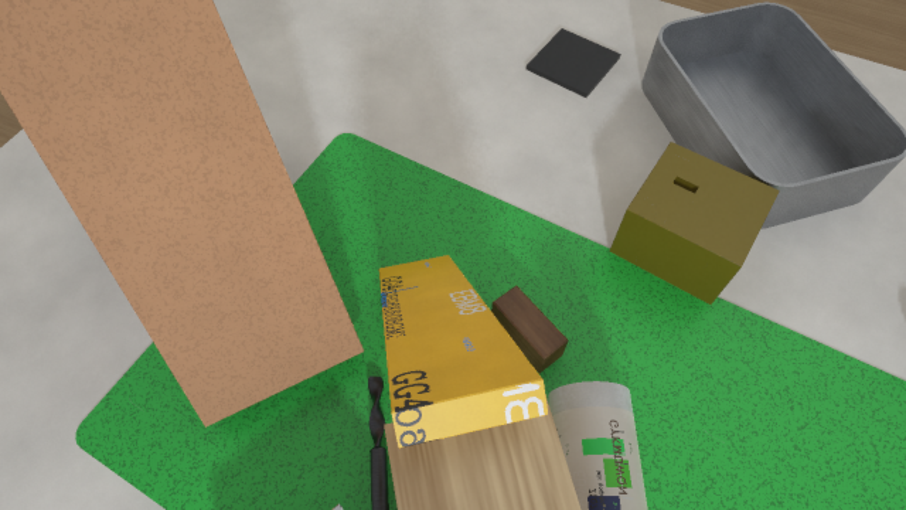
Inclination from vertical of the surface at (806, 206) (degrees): 0
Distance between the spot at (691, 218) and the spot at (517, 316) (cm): 13.6
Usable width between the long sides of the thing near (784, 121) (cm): 12.6
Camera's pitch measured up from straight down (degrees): 31
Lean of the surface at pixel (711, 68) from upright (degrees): 90
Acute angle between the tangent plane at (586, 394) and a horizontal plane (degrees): 15
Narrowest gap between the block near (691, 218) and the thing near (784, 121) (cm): 0.4
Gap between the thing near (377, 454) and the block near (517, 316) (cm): 8.7
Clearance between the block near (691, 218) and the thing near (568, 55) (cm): 11.0
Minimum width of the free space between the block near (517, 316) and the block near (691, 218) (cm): 8.7
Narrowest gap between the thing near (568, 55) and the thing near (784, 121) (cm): 3.0
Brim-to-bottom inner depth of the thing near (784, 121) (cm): 5.2
